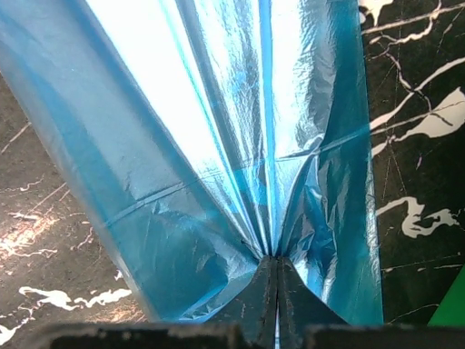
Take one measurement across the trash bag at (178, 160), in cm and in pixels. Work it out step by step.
Real size: about 11.5 cm
Endpoints: (54, 160), (370, 160)
Size in the image = 370 - 54 = 316 px
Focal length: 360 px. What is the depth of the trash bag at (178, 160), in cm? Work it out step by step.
Depth = focal length * real size / size in the image = 360 * 11.5 / 316 = 13.1 cm
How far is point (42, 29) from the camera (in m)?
0.109
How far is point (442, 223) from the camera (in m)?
0.147
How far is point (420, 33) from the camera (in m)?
0.112
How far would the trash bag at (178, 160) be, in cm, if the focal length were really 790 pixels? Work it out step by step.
Depth = focal length * real size / size in the image = 790 * 11.5 / 316 = 28.8 cm
